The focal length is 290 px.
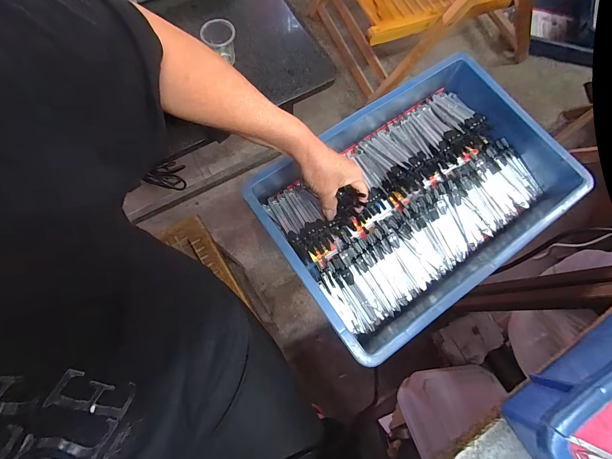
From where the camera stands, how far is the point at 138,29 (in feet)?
0.723

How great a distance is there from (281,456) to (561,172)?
55.0 centimetres

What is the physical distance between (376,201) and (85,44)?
1.277 feet

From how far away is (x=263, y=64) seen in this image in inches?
19.46

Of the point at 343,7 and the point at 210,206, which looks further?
the point at 343,7

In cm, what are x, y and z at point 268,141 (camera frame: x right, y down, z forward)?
(-4.3, -10.0, 33.2)

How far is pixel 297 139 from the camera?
1.075 ft

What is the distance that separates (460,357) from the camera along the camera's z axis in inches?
30.25

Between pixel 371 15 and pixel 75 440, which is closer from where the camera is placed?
pixel 75 440

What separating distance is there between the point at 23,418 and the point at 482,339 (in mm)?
891

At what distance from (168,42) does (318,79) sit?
29.1 cm

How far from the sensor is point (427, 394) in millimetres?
649

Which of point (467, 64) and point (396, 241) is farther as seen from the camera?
point (467, 64)

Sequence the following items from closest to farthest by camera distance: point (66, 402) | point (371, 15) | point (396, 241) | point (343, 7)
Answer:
point (66, 402) → point (396, 241) → point (371, 15) → point (343, 7)

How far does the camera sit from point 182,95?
267 millimetres

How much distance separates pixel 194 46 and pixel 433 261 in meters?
0.393

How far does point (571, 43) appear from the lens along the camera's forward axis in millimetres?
1038

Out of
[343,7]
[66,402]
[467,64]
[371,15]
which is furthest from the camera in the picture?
[343,7]

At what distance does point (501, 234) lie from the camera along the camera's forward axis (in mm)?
440

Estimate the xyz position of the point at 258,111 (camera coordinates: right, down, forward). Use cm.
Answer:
(-5.0, -12.4, 30.4)

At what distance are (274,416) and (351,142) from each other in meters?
0.405

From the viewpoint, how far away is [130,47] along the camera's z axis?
0.691ft

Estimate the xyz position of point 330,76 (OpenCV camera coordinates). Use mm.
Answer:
(42, -256, 487)
